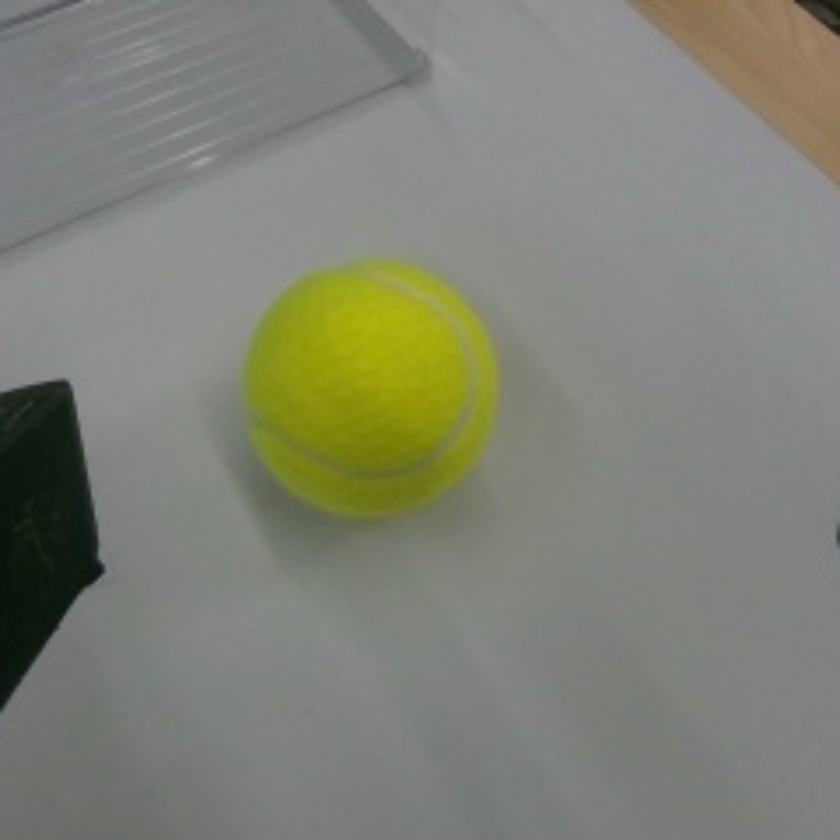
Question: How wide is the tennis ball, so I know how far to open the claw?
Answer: The tennis ball: about 6.3 centimetres.

